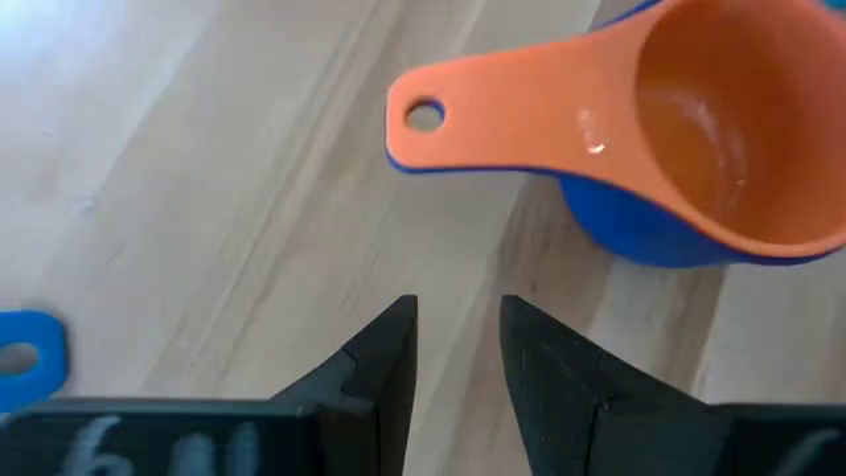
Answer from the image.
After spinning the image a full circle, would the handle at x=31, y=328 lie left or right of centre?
Left.
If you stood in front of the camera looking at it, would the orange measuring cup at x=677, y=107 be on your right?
No.
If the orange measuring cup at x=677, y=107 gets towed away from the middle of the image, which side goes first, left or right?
Right.
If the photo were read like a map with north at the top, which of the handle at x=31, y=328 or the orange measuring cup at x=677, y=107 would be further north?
The orange measuring cup.
